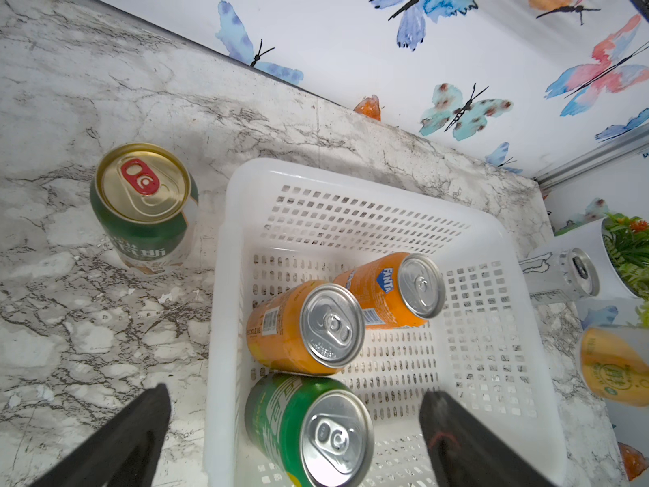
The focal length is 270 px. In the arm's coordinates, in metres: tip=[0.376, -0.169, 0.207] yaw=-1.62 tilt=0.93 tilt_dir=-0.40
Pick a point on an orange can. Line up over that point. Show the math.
Orange can: pixel (305, 328)
Where the gripper would land: (236, 386)
Offset right in the picture ≈ 0.039 m
Offset up in the picture ≈ 0.033 m
Picture right, in the arm's axes = (cos(yaw), sin(yaw)) = (cos(-1.62), sin(-1.62)) = (-0.049, -0.999)
Picture up, in the arm's axes = (-sin(yaw), cos(yaw)) = (0.999, -0.049)
Move = offset right × picture right + offset up × picture up = 0.039 × (-0.049, -0.999) + 0.033 × (0.999, -0.049) = (0.031, -0.041) m
New position = tip + move = (0.376, -0.169) + (0.031, -0.041) = (0.407, -0.210) m
Length of the move = √(0.031² + (-0.041)²) = 0.051 m
Lined up before moving (within 0.02 m)? 0.051 ≥ 0.02, so no
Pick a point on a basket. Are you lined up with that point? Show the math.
Basket: pixel (310, 222)
Where the gripper would land: (236, 386)
Offset right in the picture ≈ 0.079 m
Offset up in the picture ≈ 0.143 m
Picture right, in the arm's axes = (cos(yaw), sin(yaw)) = (cos(-1.62), sin(-1.62)) = (-0.049, -0.999)
Picture up, in the arm's axes = (-sin(yaw), cos(yaw)) = (0.999, -0.049)
Move = offset right × picture right + offset up × picture up = 0.079 × (-0.049, -0.999) + 0.143 × (0.999, -0.049) = (0.139, -0.086) m
New position = tip + move = (0.376, -0.169) + (0.139, -0.086) = (0.515, -0.255) m
Length of the move = √(0.139² + (-0.086)²) = 0.163 m
Lined up (within 0.02 m)? 0.163 ≥ 0.02, so no
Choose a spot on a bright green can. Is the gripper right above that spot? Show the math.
Bright green can: pixel (308, 421)
Where the gripper would land: (236, 386)
Offset right in the picture ≈ 0.042 m
Offset up in the picture ≈ -0.018 m
Picture right, in the arm's axes = (cos(yaw), sin(yaw)) = (cos(-1.62), sin(-1.62)) = (-0.049, -0.999)
Picture up, in the arm's axes = (-sin(yaw), cos(yaw)) = (0.999, -0.049)
Move = offset right × picture right + offset up × picture up = 0.042 × (-0.049, -0.999) + (-0.018) × (0.999, -0.049) = (-0.020, -0.041) m
New position = tip + move = (0.376, -0.169) + (-0.020, -0.041) = (0.356, -0.210) m
Length of the move = √((-0.020)² + (-0.041)²) = 0.046 m
Lined up (within 0.02 m)? 0.046 ≥ 0.02, so no
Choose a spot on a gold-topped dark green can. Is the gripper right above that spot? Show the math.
Gold-topped dark green can: pixel (142, 186)
Where the gripper would land: (236, 386)
Offset right in the picture ≈ -0.070 m
Offset up in the picture ≈ 0.110 m
Picture right, in the arm's axes = (cos(yaw), sin(yaw)) = (cos(-1.62), sin(-1.62)) = (-0.049, -0.999)
Picture up, in the arm's axes = (-sin(yaw), cos(yaw)) = (0.999, -0.049)
Move = offset right × picture right + offset up × picture up = -0.070 × (-0.049, -0.999) + 0.110 × (0.999, -0.049) = (0.113, 0.065) m
New position = tip + move = (0.376, -0.169) + (0.113, 0.065) = (0.489, -0.104) m
Length of the move = √(0.113² + 0.065²) = 0.130 m
Lined up (within 0.02 m)? 0.130 ≥ 0.02, so no
